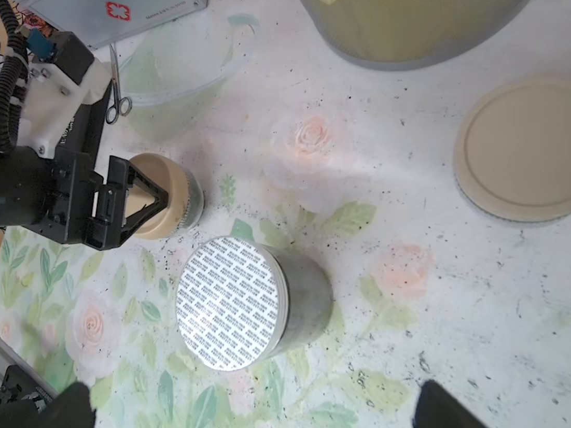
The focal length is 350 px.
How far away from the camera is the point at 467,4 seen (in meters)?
0.264

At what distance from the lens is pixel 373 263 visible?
0.317 m

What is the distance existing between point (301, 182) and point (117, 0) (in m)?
0.360

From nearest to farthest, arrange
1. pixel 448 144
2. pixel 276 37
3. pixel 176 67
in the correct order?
pixel 448 144, pixel 276 37, pixel 176 67

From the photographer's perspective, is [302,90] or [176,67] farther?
[176,67]

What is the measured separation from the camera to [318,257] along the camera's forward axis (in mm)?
338

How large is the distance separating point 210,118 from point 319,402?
308 millimetres

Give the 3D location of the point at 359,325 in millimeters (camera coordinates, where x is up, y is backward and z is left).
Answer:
(-89, -314, -62)

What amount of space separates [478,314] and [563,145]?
0.416 feet

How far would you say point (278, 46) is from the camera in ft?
1.299

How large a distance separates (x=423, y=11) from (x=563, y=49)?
12.0 centimetres

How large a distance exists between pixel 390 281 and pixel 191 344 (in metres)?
0.171

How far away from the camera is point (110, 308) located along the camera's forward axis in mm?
432

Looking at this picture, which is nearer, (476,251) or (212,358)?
(212,358)

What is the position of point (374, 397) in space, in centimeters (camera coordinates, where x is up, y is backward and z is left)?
(-14.0, -30.1, -7.1)

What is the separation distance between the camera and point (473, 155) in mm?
234

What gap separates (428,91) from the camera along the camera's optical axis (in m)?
0.323

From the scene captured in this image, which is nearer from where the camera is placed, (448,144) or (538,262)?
(538,262)

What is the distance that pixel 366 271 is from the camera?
31.9cm

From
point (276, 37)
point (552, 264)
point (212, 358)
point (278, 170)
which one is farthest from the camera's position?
point (276, 37)

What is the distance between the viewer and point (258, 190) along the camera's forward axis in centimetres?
37.5

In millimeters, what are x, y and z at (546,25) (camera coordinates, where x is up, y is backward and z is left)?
(143, -297, -208)

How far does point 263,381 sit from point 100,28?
519mm
